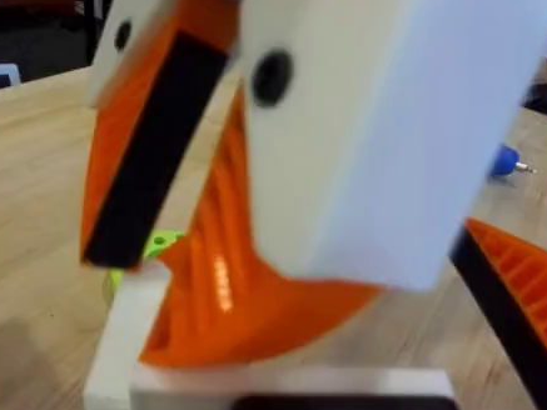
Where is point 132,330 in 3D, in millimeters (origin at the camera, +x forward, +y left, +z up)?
(82, 26, -23)

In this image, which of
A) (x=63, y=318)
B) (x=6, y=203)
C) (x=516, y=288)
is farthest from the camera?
(x=6, y=203)

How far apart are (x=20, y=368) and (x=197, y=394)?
28.1 cm

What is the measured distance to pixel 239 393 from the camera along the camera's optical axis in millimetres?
71

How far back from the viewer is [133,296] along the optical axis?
9.0 centimetres

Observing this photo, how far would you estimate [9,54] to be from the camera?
9.125 feet

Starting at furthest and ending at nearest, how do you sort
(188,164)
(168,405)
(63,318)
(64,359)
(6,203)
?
(188,164) > (6,203) > (63,318) > (64,359) > (168,405)

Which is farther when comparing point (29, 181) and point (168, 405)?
point (29, 181)

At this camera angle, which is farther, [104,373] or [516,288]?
[516,288]

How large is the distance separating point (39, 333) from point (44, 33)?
3.51m

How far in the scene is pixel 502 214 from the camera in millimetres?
555

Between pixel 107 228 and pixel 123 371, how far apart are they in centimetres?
5.9

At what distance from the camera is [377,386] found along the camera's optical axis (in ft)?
0.23

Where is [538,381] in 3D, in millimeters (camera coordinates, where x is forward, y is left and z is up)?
(97, -54, -36)

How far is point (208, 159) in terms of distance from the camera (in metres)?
0.54

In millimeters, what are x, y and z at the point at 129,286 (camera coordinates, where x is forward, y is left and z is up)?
(93, 30, -17)

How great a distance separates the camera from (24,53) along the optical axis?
2841 mm

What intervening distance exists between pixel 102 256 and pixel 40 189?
370 millimetres

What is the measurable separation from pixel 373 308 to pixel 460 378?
0.08 m

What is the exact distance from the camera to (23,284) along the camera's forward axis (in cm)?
34.5

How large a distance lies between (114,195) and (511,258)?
10.2cm

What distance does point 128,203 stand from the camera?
0.12 meters

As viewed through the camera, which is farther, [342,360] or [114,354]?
[342,360]
